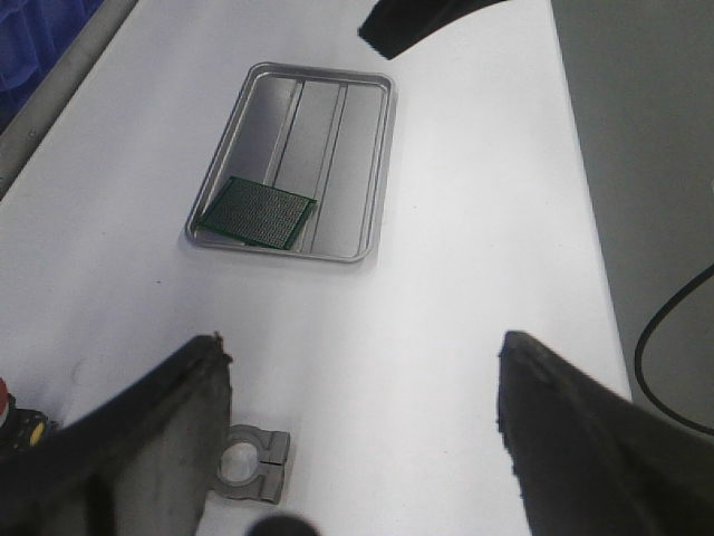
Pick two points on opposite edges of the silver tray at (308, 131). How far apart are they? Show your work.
Physical size ≈ 14.9 cm
Opposite edges: (216, 152), (385, 171)
Apparent size = √((385 − 216)² + (171 − 152)²) = 170 px
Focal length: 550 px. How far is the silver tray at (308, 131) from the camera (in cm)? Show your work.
Depth = focal length × physical size / apparent size = 550 × 14.9 / 170 = 48.2 cm
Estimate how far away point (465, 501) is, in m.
0.319
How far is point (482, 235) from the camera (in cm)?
43.9
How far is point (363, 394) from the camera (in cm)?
35.6
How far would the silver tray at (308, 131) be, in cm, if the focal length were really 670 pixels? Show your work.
Depth = focal length × physical size / apparent size = 670 × 14.9 / 170 = 58.7 cm
